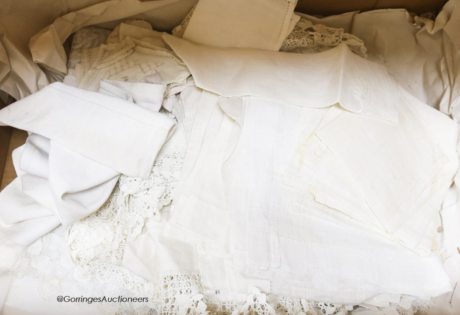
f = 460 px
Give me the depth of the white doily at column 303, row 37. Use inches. 27.8 inches
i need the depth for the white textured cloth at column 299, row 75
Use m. 0.639 meters
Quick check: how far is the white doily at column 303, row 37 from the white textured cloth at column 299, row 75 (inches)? 3.9 inches
